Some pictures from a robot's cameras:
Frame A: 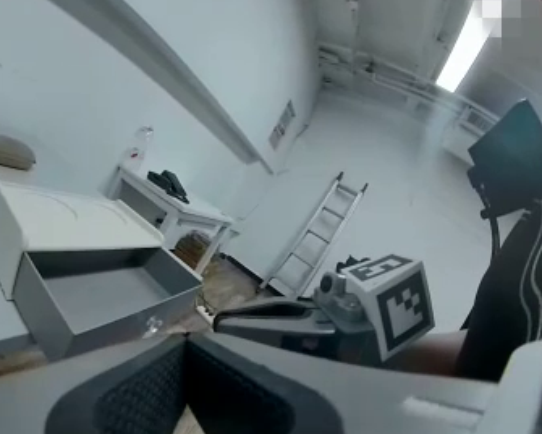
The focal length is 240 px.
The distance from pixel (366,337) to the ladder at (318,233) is 11.0 ft.
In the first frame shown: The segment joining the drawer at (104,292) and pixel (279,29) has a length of 8.0 ft.
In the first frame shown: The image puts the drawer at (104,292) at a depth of 0.9 ft.
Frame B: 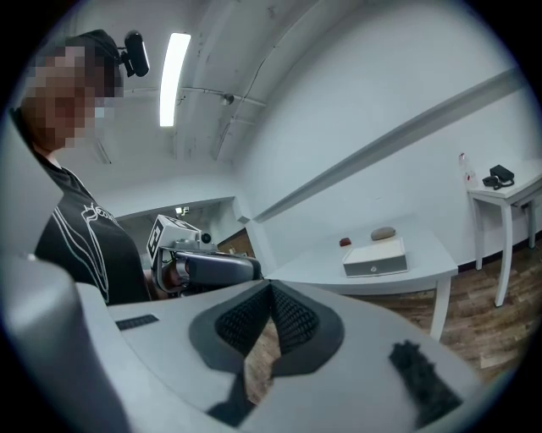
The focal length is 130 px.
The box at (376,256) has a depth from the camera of 1.2 ft.
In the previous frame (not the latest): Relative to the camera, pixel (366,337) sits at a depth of 0.6 ft.
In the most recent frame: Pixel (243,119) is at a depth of 6.4 ft.
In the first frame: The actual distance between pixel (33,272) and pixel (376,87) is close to 14.1 ft.
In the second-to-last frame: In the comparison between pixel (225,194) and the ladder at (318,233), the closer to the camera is pixel (225,194).
